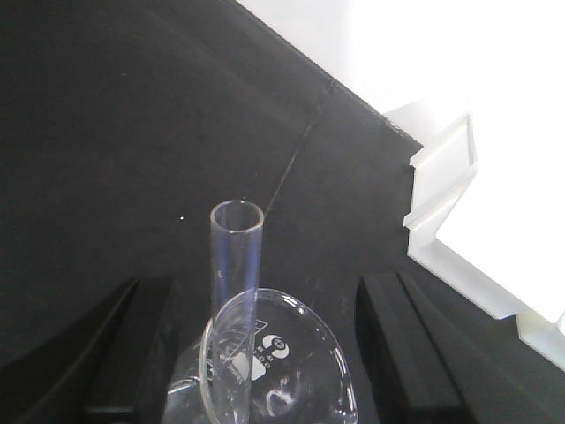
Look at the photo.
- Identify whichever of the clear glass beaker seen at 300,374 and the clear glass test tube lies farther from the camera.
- the clear glass beaker
